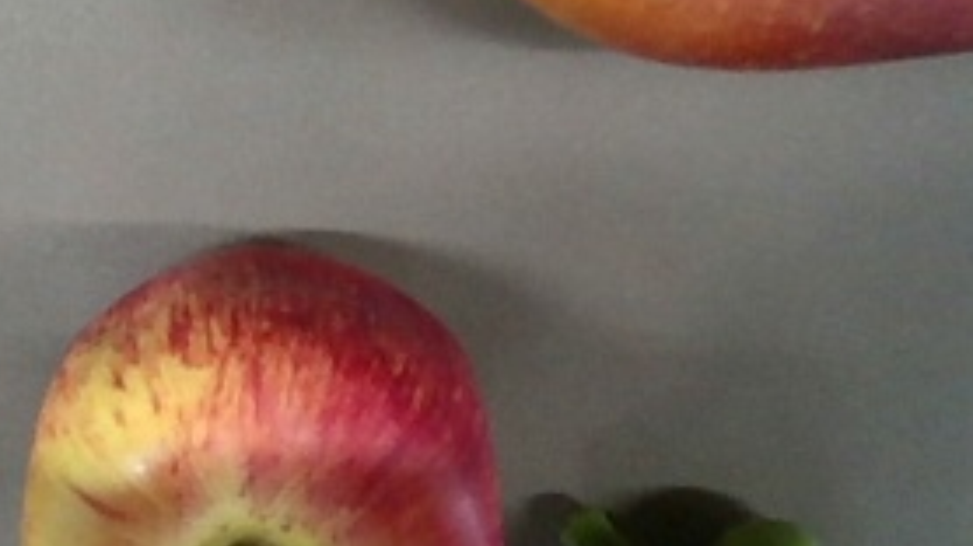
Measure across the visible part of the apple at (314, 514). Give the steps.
Real span ≈ 6.3 cm
Opposite edges: (22, 514), (498, 514)
Apparent span = 498 − 22 = 476 px
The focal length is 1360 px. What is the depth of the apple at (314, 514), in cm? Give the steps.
Depth = focal length × real span / apparent span = 1360 × 6.3 / 476 = 18.0 cm
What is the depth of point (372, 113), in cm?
22.5
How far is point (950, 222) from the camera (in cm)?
22.6
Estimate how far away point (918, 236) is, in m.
0.227
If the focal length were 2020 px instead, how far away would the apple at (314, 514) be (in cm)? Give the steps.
Depth = focal length × real span / apparent span = 2020 × 6.3 / 476 = 26.7 cm
